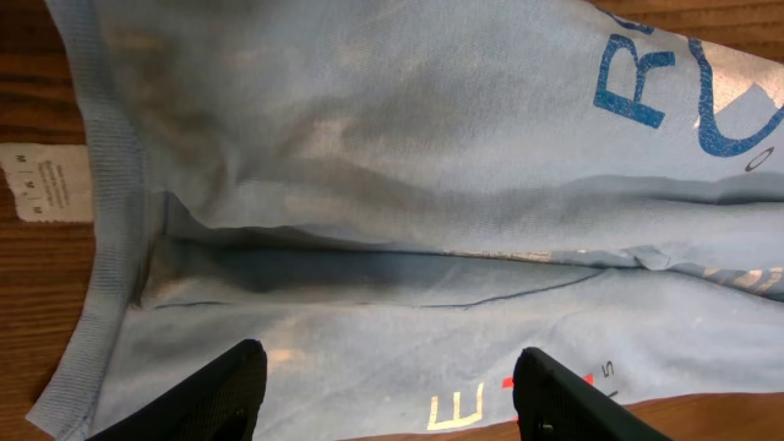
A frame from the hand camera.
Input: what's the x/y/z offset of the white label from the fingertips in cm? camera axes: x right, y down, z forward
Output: -11.1, -4.6, 3.1
